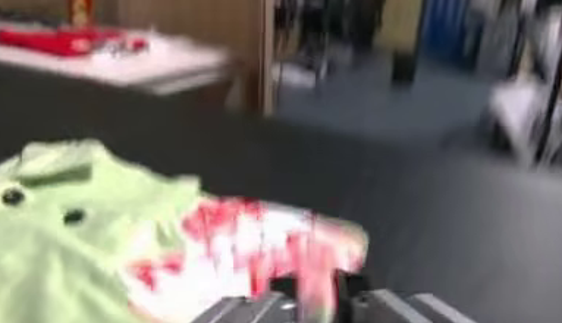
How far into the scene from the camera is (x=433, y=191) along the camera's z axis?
34.0 cm

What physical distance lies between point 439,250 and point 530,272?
0.049m

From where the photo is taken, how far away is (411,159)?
15.34 inches

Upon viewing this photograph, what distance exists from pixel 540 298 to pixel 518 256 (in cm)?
3.4

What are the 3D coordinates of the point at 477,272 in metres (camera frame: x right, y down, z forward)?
(0.106, 0.059, 0.255)

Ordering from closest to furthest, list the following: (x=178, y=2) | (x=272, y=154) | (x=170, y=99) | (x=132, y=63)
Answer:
(x=272, y=154)
(x=170, y=99)
(x=132, y=63)
(x=178, y=2)

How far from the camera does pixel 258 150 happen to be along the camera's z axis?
1.454ft

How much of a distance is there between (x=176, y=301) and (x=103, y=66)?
2.367 ft

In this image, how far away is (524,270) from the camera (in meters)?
0.250

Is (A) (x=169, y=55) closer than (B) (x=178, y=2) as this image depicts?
Yes

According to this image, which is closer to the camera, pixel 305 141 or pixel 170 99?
pixel 305 141

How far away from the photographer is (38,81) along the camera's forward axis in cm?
76.8

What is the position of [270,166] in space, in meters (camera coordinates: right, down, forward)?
(-0.009, 0.004, 0.409)

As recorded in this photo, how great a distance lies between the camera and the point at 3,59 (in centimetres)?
98.3

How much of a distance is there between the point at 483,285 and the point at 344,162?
177mm

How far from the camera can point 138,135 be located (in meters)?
0.508

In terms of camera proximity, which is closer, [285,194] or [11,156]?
[285,194]

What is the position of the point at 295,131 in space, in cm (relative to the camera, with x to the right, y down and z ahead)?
(1.4, -2.9, 47.2)

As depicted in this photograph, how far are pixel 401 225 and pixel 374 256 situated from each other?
37mm

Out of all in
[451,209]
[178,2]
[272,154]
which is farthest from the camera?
[178,2]

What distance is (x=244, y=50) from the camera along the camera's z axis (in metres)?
1.302

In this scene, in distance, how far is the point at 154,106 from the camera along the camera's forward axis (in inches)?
23.25

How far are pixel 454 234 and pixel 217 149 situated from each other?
0.239 meters
